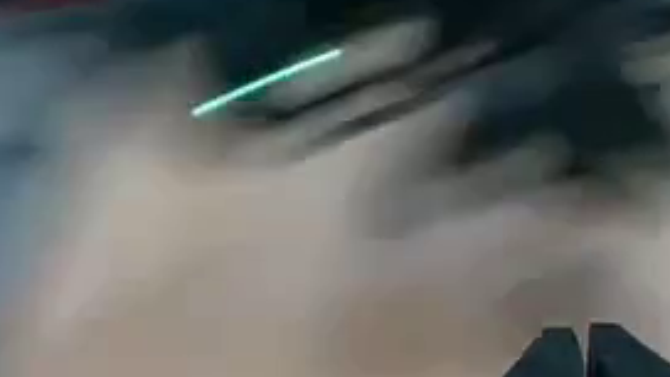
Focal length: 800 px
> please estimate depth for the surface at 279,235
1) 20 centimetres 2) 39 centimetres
2) 39 centimetres
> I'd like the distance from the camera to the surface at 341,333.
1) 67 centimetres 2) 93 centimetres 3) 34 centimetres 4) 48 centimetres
3) 34 centimetres
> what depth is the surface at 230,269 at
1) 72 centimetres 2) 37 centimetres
2) 37 centimetres
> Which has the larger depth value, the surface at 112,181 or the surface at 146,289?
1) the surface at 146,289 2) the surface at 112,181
2) the surface at 112,181
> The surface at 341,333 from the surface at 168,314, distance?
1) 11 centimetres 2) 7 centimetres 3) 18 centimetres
2) 7 centimetres
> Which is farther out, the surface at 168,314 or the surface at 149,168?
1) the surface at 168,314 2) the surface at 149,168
2) the surface at 149,168
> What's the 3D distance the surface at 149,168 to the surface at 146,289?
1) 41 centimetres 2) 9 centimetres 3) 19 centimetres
2) 9 centimetres
